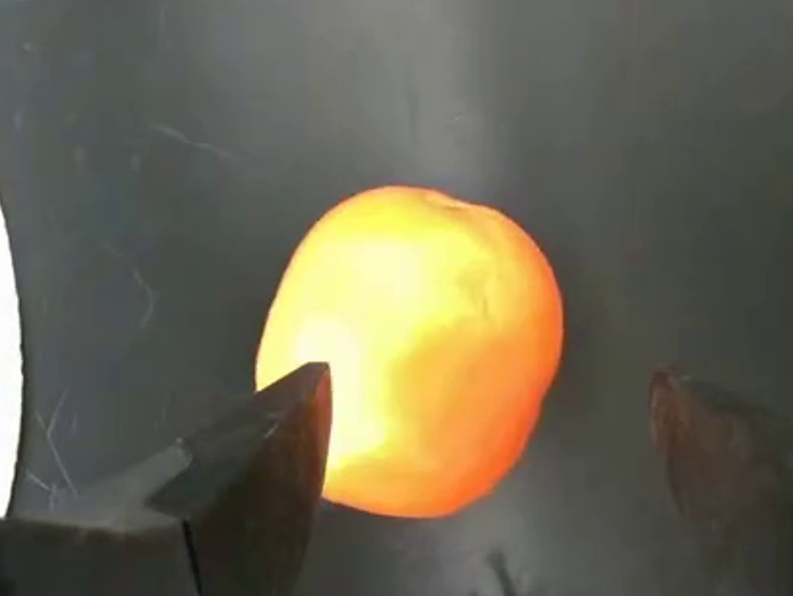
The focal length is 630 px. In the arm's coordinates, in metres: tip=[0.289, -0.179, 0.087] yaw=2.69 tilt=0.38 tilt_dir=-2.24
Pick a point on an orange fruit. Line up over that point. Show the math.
Orange fruit: at (414, 351)
Spot straight below the gripper: (485, 381)
Gap right in the image ~ -0.014 m
Gap up in the image ~ 0.006 m
Image right, in the arm's axes = (cos(yaw), sin(yaw)) = (cos(2.69), sin(2.69)) = (-0.900, 0.436)
Image up, in the arm's axes = (-sin(yaw), cos(yaw)) = (-0.436, -0.900)
Move = gap right * image right + gap up * image up = -0.014 * (-0.900, 0.436) + 0.006 * (-0.436, -0.900) = (0.010, -0.012) m
Target = tip + move = (0.289, -0.179) + (0.010, -0.012) = (0.299, -0.191) m
Length of the move = sqrt(0.010**2 + (-0.012)**2) = 0.016 m
Lined up before moving (within 0.02 m)? 0.016 < 0.02, so yes
